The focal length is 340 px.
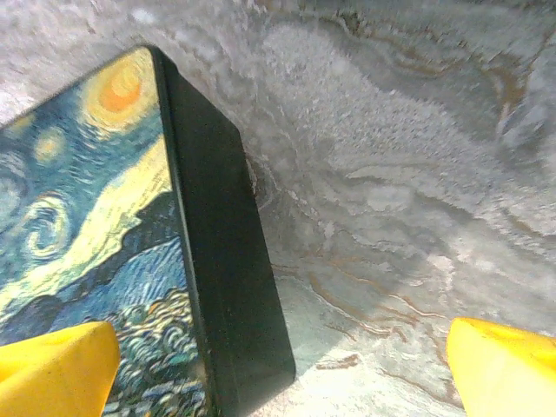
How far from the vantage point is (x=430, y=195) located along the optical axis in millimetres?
177

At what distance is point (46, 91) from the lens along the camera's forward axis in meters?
0.318

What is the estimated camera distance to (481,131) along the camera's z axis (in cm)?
17.5

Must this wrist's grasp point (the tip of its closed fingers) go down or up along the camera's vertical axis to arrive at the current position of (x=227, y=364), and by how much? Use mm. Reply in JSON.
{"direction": "down", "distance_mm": 19}

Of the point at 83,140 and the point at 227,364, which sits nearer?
the point at 227,364

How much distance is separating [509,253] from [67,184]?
21.0cm

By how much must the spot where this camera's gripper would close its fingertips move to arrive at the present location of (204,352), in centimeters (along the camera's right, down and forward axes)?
(-2.6, 1.2, 1.8)

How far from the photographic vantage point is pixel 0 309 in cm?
15.5

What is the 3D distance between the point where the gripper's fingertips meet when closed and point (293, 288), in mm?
101

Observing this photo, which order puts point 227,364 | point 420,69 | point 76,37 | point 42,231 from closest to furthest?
point 227,364 → point 42,231 → point 420,69 → point 76,37

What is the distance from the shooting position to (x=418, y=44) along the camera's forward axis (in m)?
0.198

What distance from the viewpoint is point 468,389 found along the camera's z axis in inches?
3.35

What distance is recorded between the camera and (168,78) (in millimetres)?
153

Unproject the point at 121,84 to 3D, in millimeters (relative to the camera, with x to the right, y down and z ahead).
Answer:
(-73, -57, 156)

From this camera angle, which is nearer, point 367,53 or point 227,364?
point 227,364

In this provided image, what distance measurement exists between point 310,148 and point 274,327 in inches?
4.20

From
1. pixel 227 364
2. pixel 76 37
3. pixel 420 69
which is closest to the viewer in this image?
pixel 227 364

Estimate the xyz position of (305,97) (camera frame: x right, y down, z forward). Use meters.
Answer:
(0.016, -0.071, 0.218)

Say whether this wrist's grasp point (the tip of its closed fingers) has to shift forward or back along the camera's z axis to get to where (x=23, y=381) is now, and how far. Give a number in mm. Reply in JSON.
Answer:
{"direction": "back", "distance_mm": 31}

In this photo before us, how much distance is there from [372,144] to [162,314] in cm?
14.1

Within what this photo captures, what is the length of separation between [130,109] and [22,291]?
9.6 cm

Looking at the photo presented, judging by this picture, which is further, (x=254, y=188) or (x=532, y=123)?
(x=254, y=188)

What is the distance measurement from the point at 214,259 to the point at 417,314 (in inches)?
4.11

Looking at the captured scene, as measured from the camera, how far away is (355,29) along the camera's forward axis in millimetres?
216

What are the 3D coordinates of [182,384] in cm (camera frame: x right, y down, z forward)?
(-3.2, 5.8, 11.2)

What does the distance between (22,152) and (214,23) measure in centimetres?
16.7

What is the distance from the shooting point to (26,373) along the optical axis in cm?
6.5
